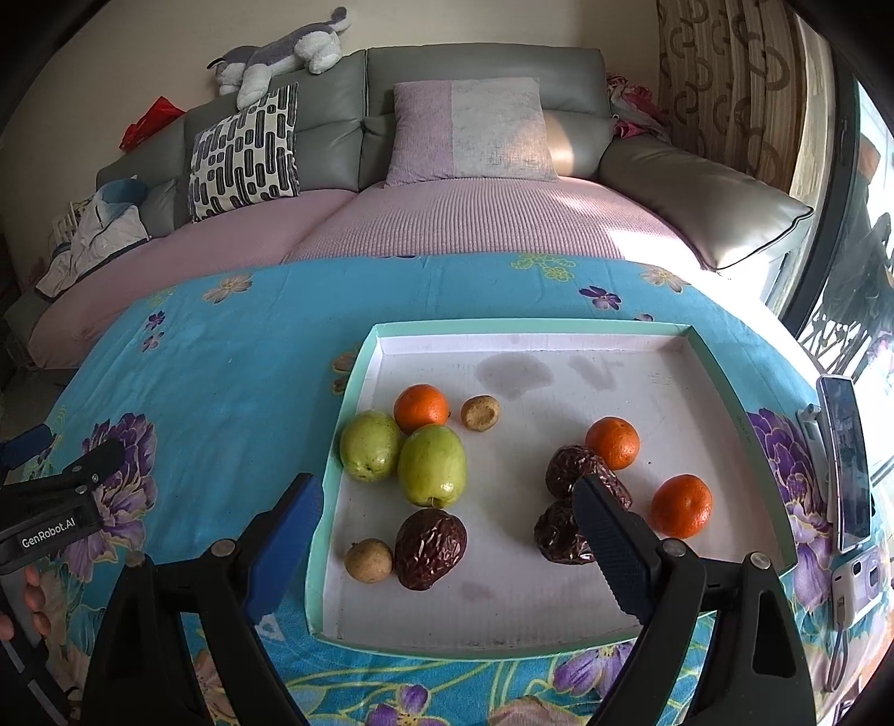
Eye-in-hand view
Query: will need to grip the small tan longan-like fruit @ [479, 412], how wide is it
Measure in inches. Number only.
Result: 1.0
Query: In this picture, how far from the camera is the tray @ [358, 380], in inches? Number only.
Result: 9.5
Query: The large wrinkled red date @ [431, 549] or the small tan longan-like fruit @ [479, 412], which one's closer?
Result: large wrinkled red date
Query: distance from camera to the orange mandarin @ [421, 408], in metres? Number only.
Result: 0.210
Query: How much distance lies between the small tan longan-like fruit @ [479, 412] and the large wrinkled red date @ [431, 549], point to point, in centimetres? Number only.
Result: 9.5
